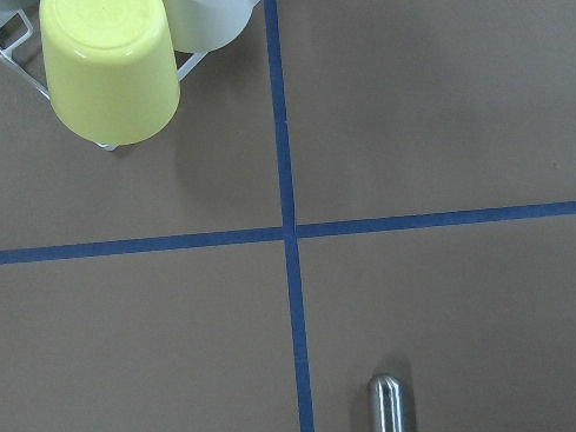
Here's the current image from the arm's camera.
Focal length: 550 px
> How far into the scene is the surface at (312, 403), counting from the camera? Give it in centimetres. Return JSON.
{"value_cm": 39.2}
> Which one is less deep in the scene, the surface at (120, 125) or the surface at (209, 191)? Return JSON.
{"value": "surface at (120, 125)"}
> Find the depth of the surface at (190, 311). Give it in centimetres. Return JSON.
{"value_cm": 39.9}
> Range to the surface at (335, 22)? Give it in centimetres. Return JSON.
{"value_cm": 42.0}
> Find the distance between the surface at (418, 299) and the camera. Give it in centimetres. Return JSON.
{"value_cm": 40.0}
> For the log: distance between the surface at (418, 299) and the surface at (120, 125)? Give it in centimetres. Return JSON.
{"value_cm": 23.8}
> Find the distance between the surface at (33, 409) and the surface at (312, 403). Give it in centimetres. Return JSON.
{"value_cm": 19.7}
